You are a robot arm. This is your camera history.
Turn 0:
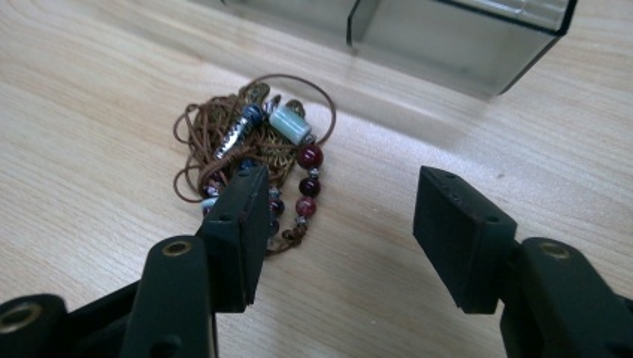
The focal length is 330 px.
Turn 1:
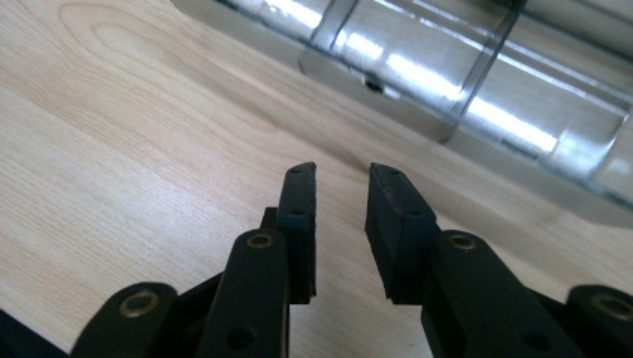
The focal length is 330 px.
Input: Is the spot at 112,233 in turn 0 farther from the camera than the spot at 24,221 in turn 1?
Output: no
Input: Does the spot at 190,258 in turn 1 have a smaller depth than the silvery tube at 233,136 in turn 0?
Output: no
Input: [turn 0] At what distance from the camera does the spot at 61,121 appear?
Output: approx. 5.7 inches
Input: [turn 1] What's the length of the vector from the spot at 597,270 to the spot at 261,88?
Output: approx. 6.1 inches
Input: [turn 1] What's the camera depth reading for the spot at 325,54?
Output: approx. 5.6 inches
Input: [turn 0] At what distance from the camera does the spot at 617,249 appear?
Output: approx. 4.5 inches
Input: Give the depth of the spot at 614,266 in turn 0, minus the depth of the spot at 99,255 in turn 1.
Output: -1.4 inches
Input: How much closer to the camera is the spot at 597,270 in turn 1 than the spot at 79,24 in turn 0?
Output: 1.3 inches
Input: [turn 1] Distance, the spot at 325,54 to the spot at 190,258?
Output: approx. 4.3 inches
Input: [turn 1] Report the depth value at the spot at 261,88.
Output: approx. 5.7 inches
